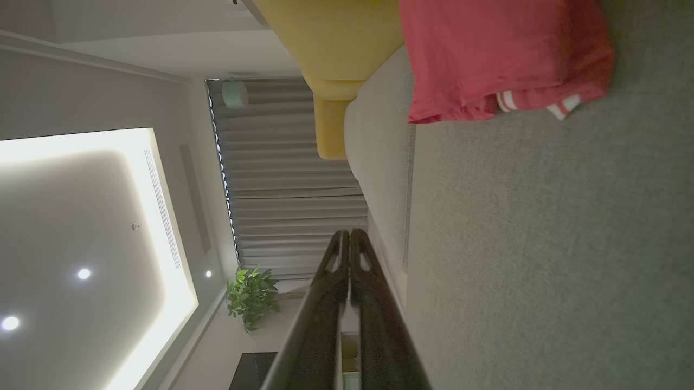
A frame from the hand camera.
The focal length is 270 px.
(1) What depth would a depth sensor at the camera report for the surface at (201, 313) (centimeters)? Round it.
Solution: About 352 centimetres
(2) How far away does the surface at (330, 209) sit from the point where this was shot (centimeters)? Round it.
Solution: About 394 centimetres
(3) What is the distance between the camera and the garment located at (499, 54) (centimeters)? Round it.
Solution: About 13 centimetres
